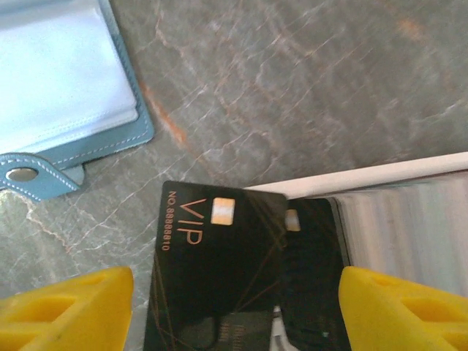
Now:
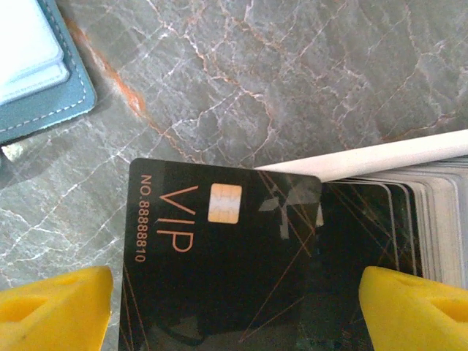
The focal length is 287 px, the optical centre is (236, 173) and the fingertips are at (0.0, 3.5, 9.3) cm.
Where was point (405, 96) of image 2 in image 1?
[371, 137]
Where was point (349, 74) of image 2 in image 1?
[329, 120]
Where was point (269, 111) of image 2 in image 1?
[272, 145]
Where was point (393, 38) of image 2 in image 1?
[359, 96]
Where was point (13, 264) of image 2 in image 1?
[81, 252]
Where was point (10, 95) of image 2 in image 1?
[99, 128]
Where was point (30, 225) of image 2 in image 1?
[97, 222]
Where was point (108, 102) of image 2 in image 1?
[160, 135]
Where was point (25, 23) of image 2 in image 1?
[116, 84]
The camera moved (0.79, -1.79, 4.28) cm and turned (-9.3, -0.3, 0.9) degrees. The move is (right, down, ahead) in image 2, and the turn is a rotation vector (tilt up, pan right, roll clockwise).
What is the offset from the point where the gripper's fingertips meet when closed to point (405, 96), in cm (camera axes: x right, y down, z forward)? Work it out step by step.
In image 1: (371, 137)
Lens distortion: small
Corrected for the turn = (371, 137) rotated by (9.3, 0.3, -0.9) degrees = (377, 86)
Shift in x = 377 − 405 = -28 px
Pixels from centre = 377 − 236 = 141 px
Depth = (focal length × move right − pixels from centre × move ahead) / shift = (287 × 0.79 − 141 × 4.28) / (-28) = (226.73 − 603.48) / (-28) = -376.75 / (-28) = 13.5 cm
Right of the camera = (x − centre x) × depth / focal length = (405 − 236) × 13.5 / 287 = 7.9 cm
Down from the camera = (y − centre y) × depth / focal length = (96 − 173) × 13.5 / 287 = -3.6 cm
Offset = (right, down, depth) − fingertips = (7.9, -3.6, 13.5) − (0.0, 3.5, 9.3) = (7.9, -7.1, 4.2) cm
Between the fingers? no
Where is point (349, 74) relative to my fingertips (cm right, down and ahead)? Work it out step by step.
In image 1: (329, 120)
Lens distortion: small
Corrected for the turn = (329, 120) rotated by (9.3, 0.3, -0.9) degrees = (334, 68)
Shift in x = 334 − 349 = -15 px
Pixels from centre = 334 − 236 = 98 px
Depth = (focal length × move right − pixels from centre × move ahead) / shift = (287 × 0.79 − 98 × 4.28) / (-15) = (226.73 − 419.44) / (-15) = -192.71 / (-15) = 12.8 cm
Right of the camera = (x − centre x) × depth / focal length = (349 − 236) × 12.8 / 287 = 5.0 cm
Down from the camera = (y − centre y) × depth / focal length = (74 − 173) × 12.8 / 287 = -4.4 cm
Offset = (right, down, depth) − fingertips = (5.0, -4.4, 12.8) − (0.0, 3.5, 9.3) = (5.0, -7.9, 3.5) cm
Between the fingers? no
